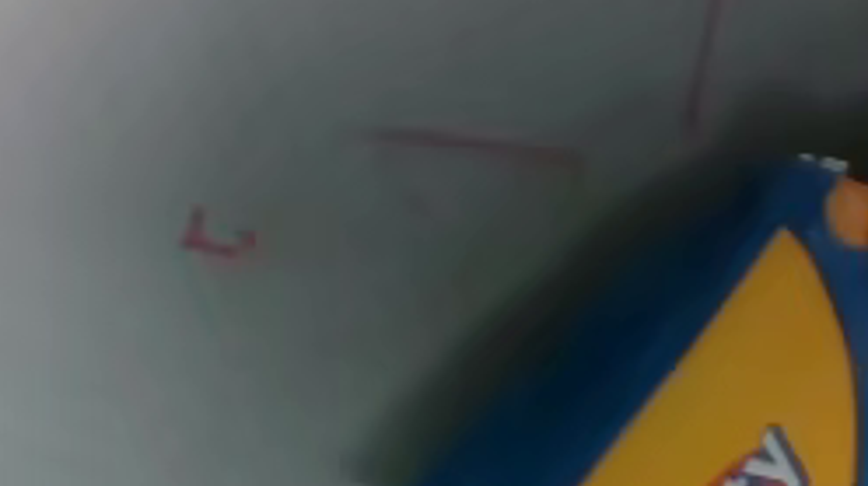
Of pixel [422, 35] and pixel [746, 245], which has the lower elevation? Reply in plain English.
It's pixel [422, 35].
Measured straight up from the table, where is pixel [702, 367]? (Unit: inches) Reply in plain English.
Its height is 1.3 inches.
